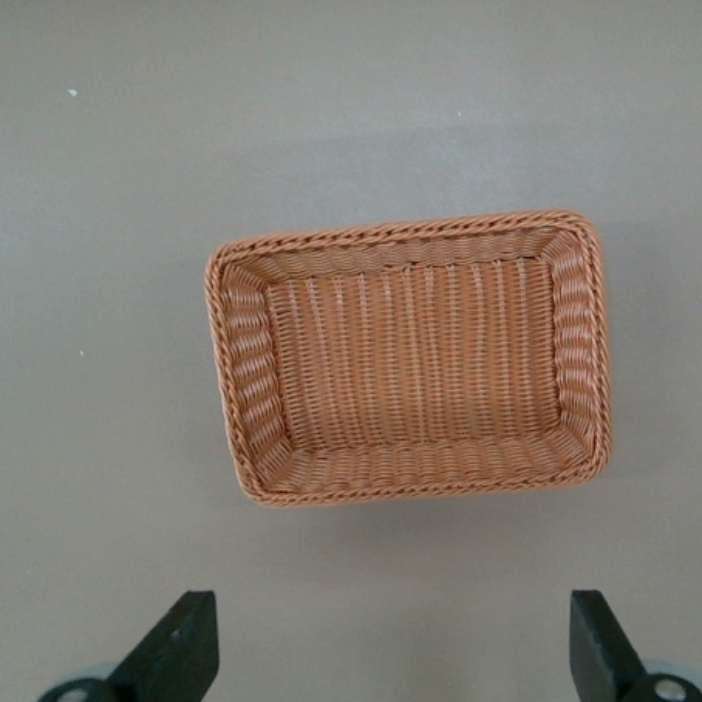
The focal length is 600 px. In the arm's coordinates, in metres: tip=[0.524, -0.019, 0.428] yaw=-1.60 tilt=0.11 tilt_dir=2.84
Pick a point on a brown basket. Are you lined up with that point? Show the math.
Brown basket: at (416, 356)
Where the gripper would land: (435, 356)
Error right in the image ≈ -0.018 m
Error up in the image ≈ 0.000 m
Image right, in the arm's axes = (cos(yaw), sin(yaw)) = (cos(-1.60), sin(-1.60)) = (-0.029, -1.000)
Image up, in the arm's axes = (-sin(yaw), cos(yaw)) = (1.000, -0.029)
Move = error right × image right + error up × image up = -0.018 × (-0.029, -1.000) + 0.000 × (1.000, -0.029) = (0.001, 0.018) m
Goal = tip + move = (0.524, -0.019) + (0.001, 0.018) = (0.525, -0.001) m
Length of the move = √(0.001² + 0.018²) = 0.018 m
Lined up (within 0.02 m)? 0.018 < 0.02, so yes
